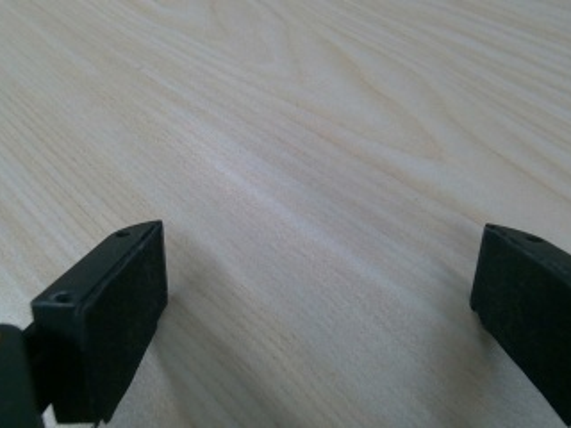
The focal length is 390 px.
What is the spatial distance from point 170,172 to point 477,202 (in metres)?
0.094

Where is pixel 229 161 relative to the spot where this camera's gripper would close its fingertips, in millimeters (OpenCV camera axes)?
(-26, -23, 11)

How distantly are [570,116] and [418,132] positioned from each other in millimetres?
53

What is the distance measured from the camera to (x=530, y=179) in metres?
0.120

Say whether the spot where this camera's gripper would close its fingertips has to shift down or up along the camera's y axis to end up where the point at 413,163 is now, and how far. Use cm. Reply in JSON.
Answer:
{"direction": "up", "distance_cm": 2.3}

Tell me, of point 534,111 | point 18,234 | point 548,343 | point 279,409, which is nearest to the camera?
point 548,343

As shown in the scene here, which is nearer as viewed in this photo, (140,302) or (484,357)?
(140,302)

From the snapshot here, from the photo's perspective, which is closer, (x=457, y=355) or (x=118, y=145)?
(x=457, y=355)

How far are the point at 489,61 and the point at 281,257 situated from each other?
11.1cm

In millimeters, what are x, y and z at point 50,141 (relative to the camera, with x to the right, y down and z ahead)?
(-78, -24, 127)

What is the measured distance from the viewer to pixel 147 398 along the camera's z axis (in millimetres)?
91

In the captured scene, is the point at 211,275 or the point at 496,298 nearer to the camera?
the point at 496,298

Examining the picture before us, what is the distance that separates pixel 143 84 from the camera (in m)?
0.140

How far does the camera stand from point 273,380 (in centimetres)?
9.3

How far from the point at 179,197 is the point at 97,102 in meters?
0.052

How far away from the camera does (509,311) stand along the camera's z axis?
76 millimetres

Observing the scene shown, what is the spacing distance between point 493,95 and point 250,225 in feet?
0.323

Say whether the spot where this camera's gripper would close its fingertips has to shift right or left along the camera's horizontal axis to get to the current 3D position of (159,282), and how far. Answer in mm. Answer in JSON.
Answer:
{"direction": "left", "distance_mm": 35}

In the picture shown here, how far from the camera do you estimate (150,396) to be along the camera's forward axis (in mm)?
91

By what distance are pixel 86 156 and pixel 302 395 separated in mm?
98

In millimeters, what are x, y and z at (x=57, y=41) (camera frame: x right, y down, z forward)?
(-90, -68, 151)

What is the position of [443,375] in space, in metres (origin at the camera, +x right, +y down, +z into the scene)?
(0.038, 0.039, 0.093)

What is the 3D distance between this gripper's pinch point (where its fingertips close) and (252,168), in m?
0.029

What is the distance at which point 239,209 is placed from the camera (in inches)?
4.53

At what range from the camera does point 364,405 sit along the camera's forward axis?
0.296 feet

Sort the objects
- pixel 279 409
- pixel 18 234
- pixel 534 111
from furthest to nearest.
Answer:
pixel 534 111, pixel 18 234, pixel 279 409

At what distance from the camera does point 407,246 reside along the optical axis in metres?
0.109
